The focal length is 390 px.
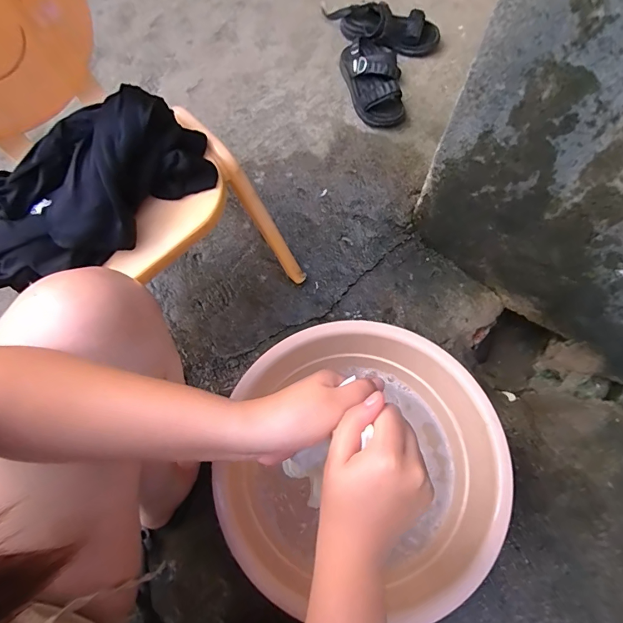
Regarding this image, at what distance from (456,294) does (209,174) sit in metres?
0.549

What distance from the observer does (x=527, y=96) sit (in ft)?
1.749

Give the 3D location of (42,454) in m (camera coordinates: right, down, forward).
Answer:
(-0.201, 0.107, 0.284)

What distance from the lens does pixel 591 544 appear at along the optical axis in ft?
2.064

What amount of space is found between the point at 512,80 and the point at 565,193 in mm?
181

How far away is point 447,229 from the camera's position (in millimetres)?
799

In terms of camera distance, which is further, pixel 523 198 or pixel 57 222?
pixel 523 198

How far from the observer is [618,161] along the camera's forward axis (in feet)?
1.704

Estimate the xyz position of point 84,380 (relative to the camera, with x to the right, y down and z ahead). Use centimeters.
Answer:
(-17.0, 5.2, 28.9)

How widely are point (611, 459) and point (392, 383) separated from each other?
417 millimetres

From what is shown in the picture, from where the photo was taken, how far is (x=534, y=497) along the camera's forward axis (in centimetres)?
67.3

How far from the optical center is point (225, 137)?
92.7 cm

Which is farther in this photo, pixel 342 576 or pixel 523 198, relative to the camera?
pixel 523 198

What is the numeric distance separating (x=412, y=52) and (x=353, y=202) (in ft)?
1.185

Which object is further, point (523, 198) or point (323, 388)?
point (523, 198)

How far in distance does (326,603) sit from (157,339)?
27.5 cm

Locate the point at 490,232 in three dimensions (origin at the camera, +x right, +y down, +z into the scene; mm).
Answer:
(331, -143, 728)

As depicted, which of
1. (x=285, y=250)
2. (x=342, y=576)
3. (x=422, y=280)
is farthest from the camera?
(x=422, y=280)

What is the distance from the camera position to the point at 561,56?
1.586ft

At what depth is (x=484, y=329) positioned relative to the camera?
83.0cm

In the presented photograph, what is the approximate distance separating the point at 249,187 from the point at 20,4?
12.80 inches

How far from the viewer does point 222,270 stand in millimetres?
848

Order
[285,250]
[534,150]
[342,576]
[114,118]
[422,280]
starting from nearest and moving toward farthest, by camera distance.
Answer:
1. [342,576]
2. [114,118]
3. [534,150]
4. [285,250]
5. [422,280]
